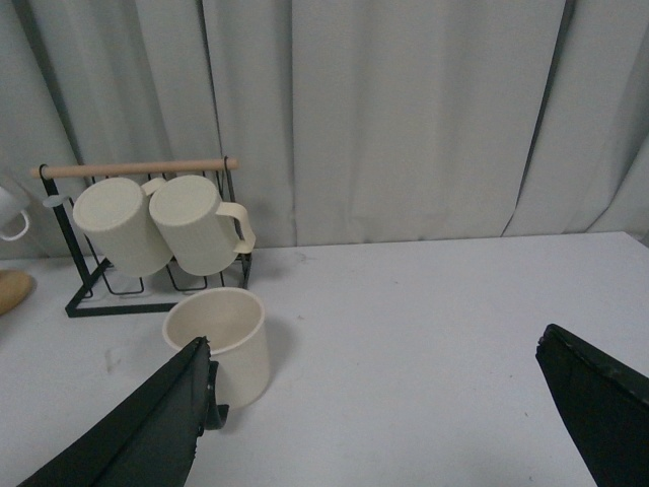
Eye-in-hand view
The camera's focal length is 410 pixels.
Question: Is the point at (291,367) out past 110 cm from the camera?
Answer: no

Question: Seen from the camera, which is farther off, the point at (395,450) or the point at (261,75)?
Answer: the point at (261,75)

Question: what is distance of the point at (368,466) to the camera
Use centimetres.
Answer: approx. 34.0 cm

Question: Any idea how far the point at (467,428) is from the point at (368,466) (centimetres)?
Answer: approx. 10.0 cm

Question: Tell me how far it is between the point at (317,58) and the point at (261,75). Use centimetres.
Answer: approx. 7.1 cm

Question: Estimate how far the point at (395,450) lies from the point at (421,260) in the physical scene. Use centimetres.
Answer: approx. 31.8 cm

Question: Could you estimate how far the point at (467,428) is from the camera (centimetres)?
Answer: approx. 36.8 cm

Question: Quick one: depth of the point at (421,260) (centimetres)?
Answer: approx. 61.3 cm

